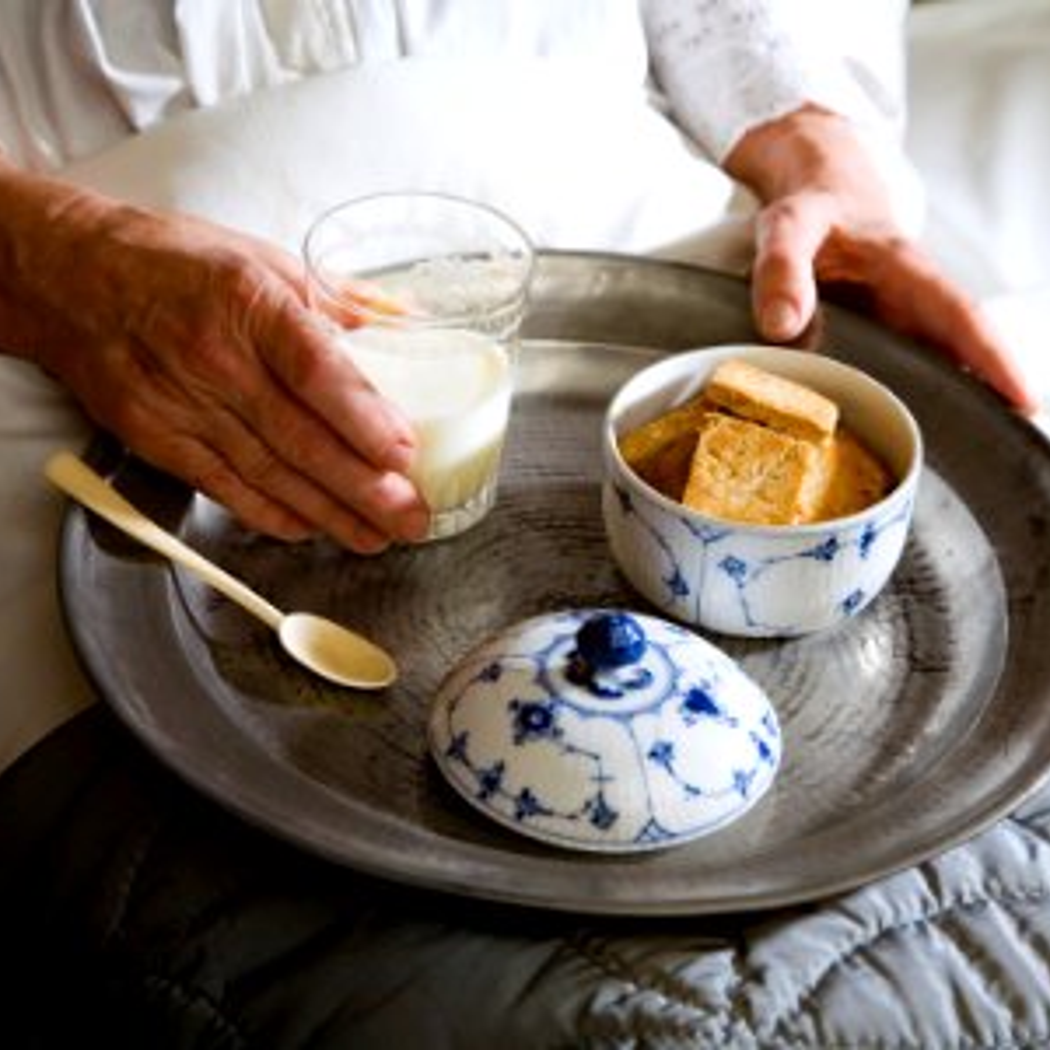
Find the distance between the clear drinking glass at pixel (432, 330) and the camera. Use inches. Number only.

33.6

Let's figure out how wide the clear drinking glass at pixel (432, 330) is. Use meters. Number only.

0.063

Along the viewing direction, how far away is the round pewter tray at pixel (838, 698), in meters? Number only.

0.808

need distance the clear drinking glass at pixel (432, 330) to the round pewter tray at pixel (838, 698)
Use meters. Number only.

0.181

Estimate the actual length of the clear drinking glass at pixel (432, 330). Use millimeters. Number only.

112

